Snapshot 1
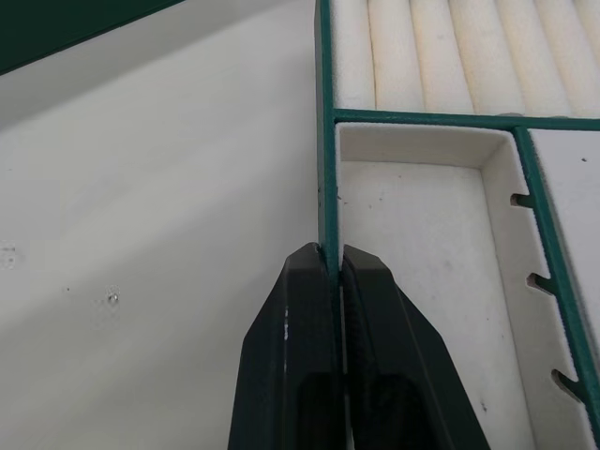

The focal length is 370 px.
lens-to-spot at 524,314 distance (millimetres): 98
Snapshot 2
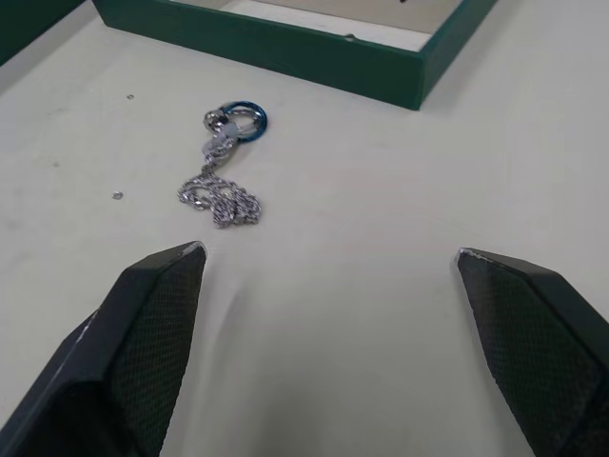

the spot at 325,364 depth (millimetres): 97
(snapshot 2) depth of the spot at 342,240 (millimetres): 118
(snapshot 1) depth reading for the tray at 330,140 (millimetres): 102
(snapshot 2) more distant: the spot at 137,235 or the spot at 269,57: spot at 269,57
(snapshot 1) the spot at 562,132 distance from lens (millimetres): 110
